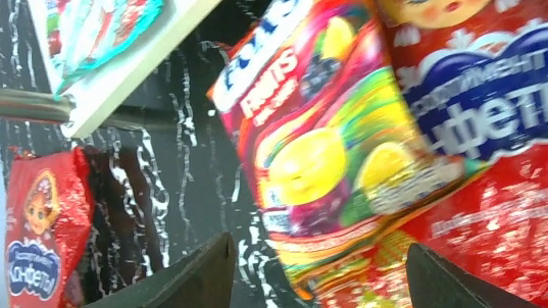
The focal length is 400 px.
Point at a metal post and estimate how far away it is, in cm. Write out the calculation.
Position in the image: (9, 103)
Edges: (30, 120), (33, 93)
Apparent size = √((33 − 30)² + (120 − 93)²) = 27 px
True size ≈ 2.2 cm
Distance from the camera = focal length × true size ÷ apparent size = 400 × 2.2 ÷ 27 = 32.6 cm
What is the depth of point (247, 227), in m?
0.326
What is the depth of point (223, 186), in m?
0.338
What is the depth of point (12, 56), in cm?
55.8
